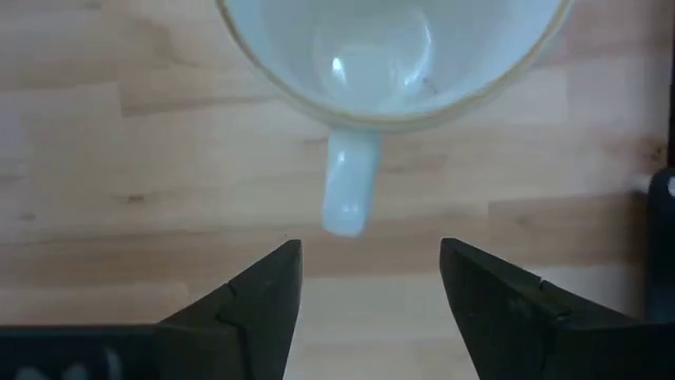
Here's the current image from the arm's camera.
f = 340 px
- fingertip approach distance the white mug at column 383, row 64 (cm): 11.5
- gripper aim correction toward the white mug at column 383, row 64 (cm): right by 1.5, up by 5.5
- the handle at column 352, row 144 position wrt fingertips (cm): left by 0.6, up by 3.3, forward by 0.5
